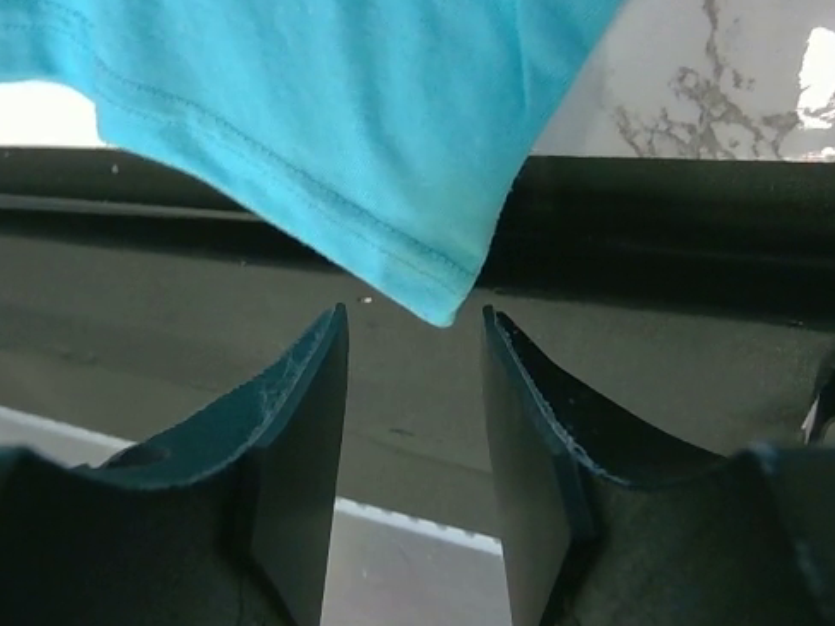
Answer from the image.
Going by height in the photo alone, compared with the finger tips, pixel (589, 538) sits lower.
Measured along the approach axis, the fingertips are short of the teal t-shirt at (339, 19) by 3 centimeters.
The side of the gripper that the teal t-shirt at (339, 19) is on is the left.
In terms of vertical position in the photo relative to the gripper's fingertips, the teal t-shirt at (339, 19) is further up.
